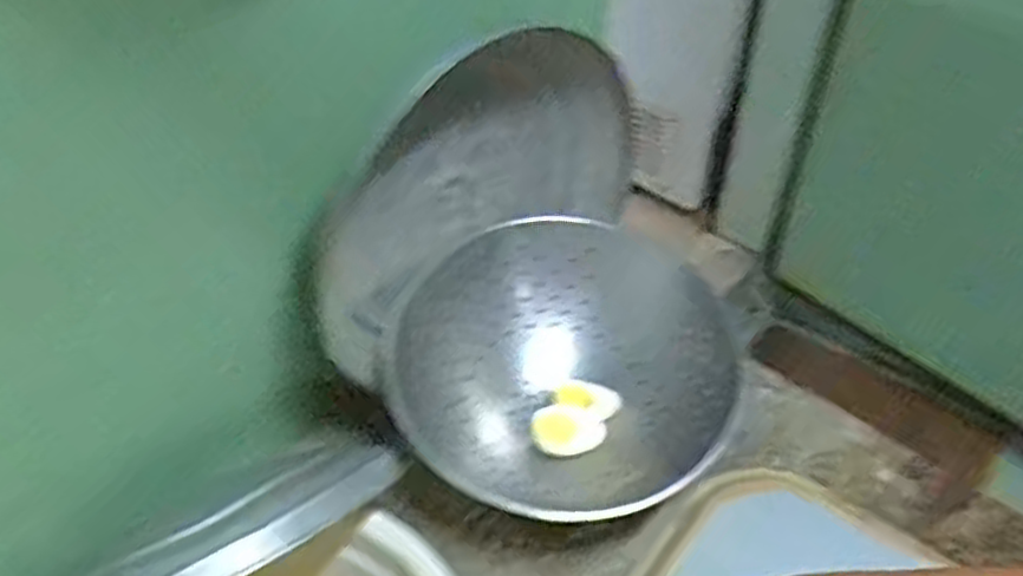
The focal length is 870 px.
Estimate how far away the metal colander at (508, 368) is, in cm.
62.8
